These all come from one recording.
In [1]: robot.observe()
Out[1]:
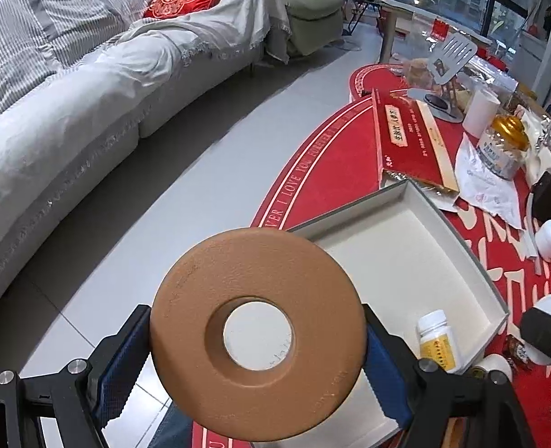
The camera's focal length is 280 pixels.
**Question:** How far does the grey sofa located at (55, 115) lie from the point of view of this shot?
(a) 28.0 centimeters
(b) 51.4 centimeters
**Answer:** (b)

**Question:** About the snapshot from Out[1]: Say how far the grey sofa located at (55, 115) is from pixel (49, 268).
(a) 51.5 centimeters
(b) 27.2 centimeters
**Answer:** (a)

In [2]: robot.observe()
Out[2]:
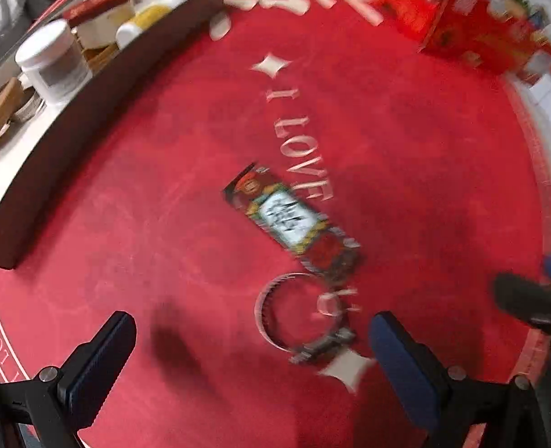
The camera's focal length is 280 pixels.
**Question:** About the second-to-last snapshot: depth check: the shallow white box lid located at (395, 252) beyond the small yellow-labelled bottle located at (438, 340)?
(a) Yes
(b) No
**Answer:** (a)

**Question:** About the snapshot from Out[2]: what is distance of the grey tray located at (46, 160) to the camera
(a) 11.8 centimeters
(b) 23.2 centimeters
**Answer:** (a)

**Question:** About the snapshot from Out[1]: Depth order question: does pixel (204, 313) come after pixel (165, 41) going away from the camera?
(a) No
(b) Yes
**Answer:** (a)

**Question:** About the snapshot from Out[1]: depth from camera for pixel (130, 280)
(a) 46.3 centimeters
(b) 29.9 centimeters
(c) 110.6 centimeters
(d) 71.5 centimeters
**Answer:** (d)

